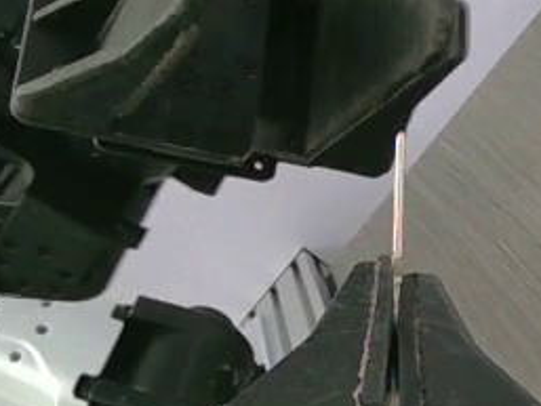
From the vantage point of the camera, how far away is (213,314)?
1.662 feet

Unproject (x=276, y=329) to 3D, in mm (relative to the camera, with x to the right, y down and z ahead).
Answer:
(8, 103, 756)

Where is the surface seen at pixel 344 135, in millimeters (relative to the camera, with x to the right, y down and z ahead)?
(18, -16, 220)

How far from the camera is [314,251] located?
813 mm

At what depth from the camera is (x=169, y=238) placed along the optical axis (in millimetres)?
803

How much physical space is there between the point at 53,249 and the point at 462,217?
1.046ft

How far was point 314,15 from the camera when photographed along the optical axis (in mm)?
253

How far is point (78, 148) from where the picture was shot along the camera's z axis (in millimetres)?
354

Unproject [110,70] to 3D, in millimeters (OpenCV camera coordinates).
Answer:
(-32, -27, 193)

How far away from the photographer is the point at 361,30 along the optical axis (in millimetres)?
216

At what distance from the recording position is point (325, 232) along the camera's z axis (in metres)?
0.810

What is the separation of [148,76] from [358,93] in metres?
0.049

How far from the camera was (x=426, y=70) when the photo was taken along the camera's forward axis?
0.180 meters

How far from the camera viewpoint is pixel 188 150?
0.772ft
